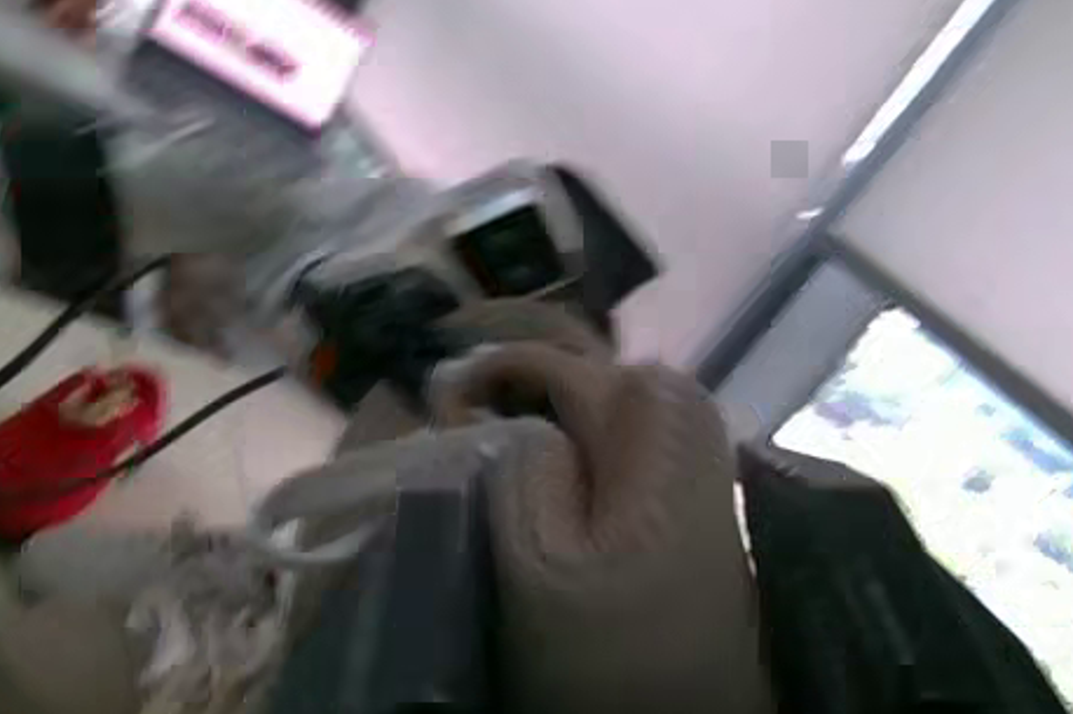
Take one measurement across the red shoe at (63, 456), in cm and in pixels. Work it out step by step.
Physical span ≈ 6.9 cm
Opposite edges: (30, 404), (93, 503)
Span in pixels = √((93 - 30)² + (503 - 404)²) = 117 px
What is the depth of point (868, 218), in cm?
105.2
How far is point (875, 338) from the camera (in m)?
1.129
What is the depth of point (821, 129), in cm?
113.2
